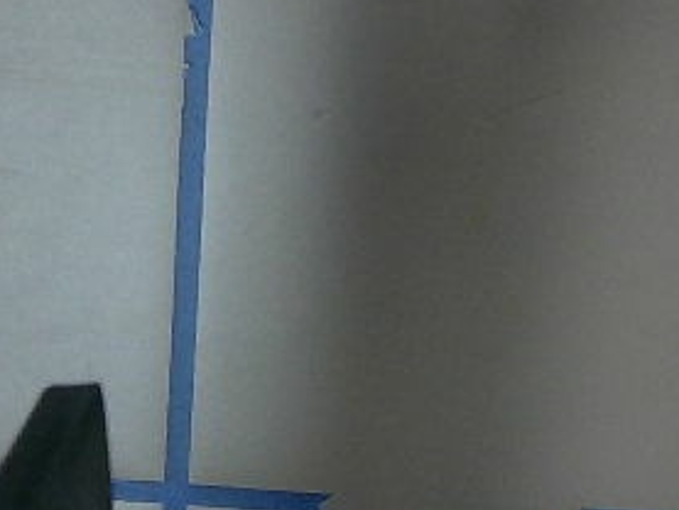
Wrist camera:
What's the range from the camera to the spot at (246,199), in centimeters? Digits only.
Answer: 44.5
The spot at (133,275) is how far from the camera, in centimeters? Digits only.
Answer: 45.5
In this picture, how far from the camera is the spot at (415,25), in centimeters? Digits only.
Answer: 42.2
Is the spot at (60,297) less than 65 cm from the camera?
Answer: yes
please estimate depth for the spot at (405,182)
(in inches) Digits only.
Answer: 17.4
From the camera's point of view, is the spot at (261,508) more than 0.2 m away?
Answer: yes
